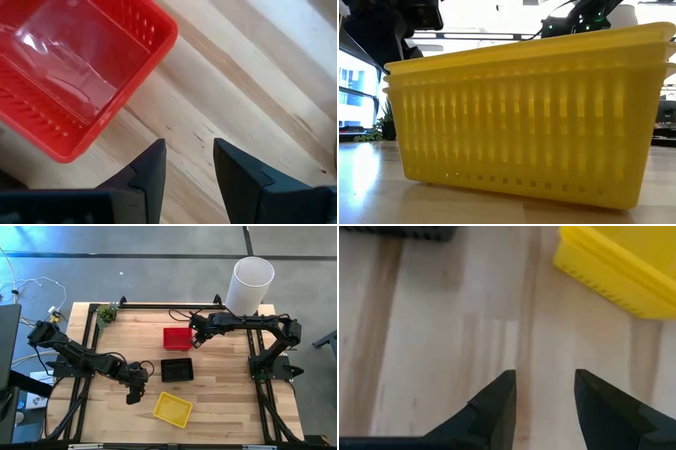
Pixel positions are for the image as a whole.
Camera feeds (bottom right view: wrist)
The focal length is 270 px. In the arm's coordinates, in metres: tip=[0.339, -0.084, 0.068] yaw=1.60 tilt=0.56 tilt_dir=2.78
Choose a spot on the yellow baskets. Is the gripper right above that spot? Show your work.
Yellow baskets: pixel (670, 254)
Spot straight below the gripper: (511, 382)
Offset right in the picture: about 0.147 m
Offset up in the picture: about 0.116 m
Picture right, in the arm's axes = (cos(yaw), sin(yaw)) = (cos(1.60), sin(1.60)) = (-0.029, 1.000)
Picture up, in the arm's axes = (-sin(yaw), cos(yaw)) = (-1.000, -0.029)
Move = offset right * picture right + offset up * picture up = 0.147 * (-0.029, 1.000) + 0.116 * (-1.000, -0.029) = (-0.120, 0.144) m
Goal = tip + move = (0.339, -0.084) + (-0.120, 0.144) = (0.219, 0.060) m
Length of the move = sqrt((-0.120)^2 + 0.144^2) = 0.187 m
Lined up (within 0.02 m)? 0.187 >= 0.02, so no
